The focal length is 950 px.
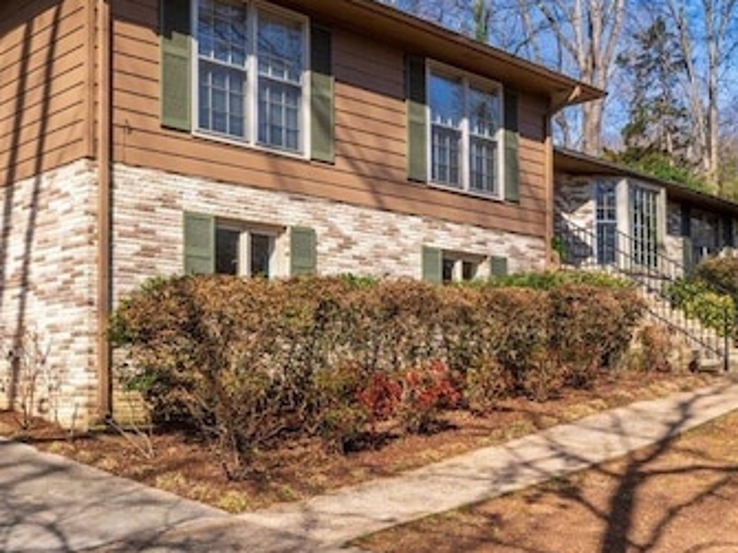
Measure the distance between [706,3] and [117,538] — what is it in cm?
3304

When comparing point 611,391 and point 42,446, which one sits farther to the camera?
point 611,391

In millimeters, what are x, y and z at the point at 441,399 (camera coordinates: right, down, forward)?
(696, 1178, 9340)

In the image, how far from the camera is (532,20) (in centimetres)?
2774

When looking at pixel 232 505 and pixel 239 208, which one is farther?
pixel 239 208

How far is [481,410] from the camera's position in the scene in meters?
10.1

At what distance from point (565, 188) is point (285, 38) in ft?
29.6

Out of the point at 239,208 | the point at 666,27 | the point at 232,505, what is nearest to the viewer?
the point at 232,505

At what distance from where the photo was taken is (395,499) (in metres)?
7.00

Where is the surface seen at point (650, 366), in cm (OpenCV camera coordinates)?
(384, 121, 1329)

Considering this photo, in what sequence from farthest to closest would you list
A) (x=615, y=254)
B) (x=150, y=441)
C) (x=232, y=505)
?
(x=615, y=254) > (x=150, y=441) > (x=232, y=505)

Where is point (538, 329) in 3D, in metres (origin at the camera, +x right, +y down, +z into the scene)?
(1.88, 0.57, 10.72)

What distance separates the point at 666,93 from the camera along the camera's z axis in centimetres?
3714

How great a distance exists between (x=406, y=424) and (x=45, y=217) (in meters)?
4.16

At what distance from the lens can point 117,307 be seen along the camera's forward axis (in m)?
8.91

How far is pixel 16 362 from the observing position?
10.0 m

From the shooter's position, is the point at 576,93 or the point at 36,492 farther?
the point at 576,93

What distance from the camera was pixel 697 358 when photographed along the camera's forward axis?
47.0 feet

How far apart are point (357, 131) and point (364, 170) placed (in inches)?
20.2

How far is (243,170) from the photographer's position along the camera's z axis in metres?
10.5

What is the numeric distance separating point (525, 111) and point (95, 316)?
345 inches

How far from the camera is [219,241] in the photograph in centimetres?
1042

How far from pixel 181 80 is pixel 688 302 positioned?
9.17 metres
